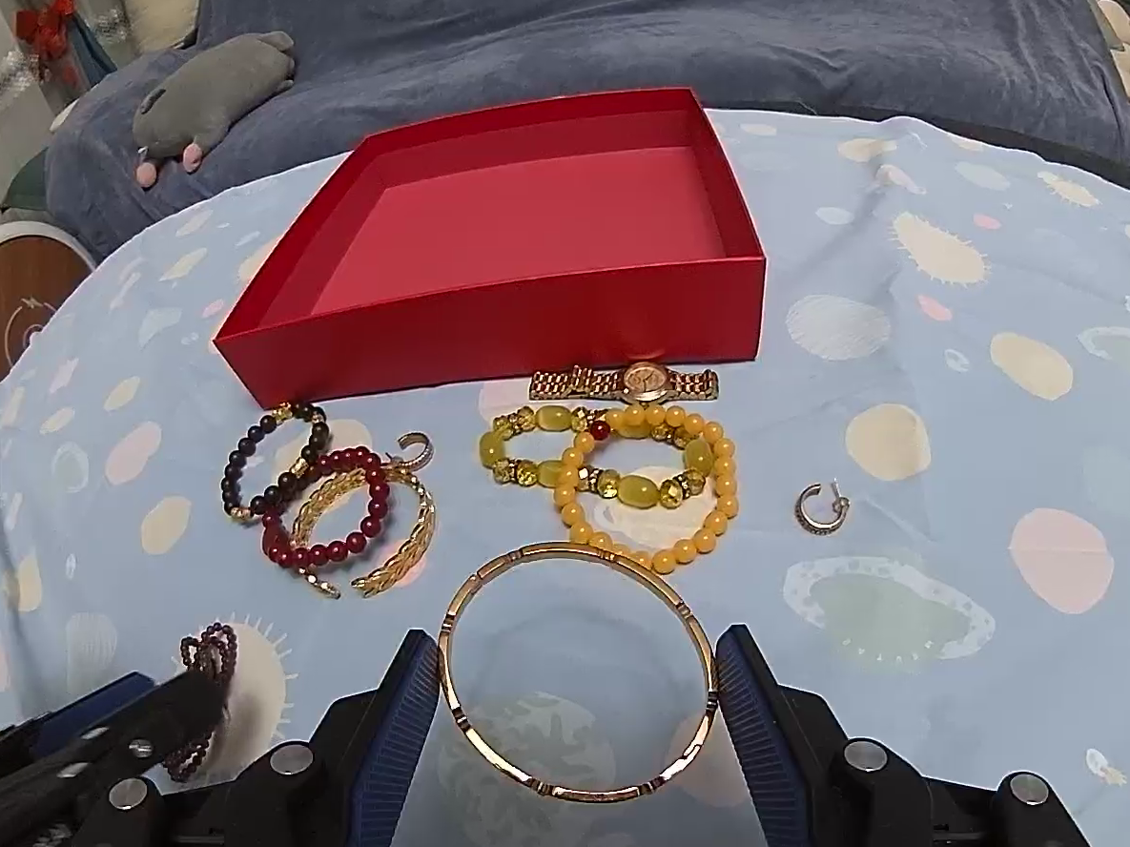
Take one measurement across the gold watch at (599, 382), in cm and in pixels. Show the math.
Actual size ≈ 7.6 cm
Endpoints: (531, 382), (717, 382)
Size in pixels = 717 - 531 = 186 px
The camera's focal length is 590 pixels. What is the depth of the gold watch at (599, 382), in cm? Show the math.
Depth = focal length × actual size / size in pixels = 590 × 7.6 / 186 = 24.1 cm
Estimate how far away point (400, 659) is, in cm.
10.5
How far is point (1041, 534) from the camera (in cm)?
16.8
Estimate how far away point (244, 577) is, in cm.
21.0
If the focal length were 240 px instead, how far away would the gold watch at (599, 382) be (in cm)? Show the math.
Depth = focal length × actual size / size in pixels = 240 × 7.6 / 186 = 9.8 cm
